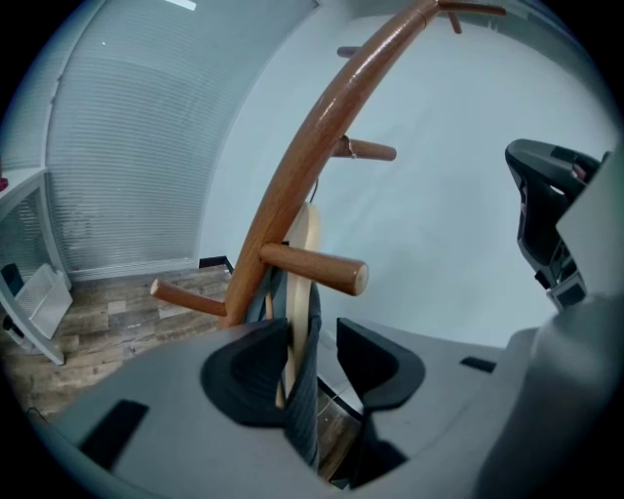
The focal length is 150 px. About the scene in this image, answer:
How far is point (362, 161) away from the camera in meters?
0.49

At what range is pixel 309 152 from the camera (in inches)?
2.88

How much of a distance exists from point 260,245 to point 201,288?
94.5 centimetres

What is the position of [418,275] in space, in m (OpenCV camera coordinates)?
(0.364, 0.093, 0.429)

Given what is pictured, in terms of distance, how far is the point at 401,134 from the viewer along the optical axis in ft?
1.32

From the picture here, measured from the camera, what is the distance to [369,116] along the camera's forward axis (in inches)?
17.61

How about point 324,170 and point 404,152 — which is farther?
point 324,170

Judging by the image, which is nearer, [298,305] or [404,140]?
[298,305]

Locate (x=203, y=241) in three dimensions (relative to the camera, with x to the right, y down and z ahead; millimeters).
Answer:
(-682, -44, 806)

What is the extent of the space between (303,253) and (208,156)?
0.83 meters

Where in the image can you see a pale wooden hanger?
(303, 244)

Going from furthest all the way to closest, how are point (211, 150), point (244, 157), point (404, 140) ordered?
point (244, 157) → point (211, 150) → point (404, 140)

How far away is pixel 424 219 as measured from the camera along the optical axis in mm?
407

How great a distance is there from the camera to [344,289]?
0.256ft

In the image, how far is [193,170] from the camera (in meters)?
0.56

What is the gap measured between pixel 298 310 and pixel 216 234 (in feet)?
3.18

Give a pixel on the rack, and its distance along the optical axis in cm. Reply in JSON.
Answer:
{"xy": [293, 175], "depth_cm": 7.9}

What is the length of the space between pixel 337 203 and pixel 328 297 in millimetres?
398

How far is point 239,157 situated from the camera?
0.67 metres
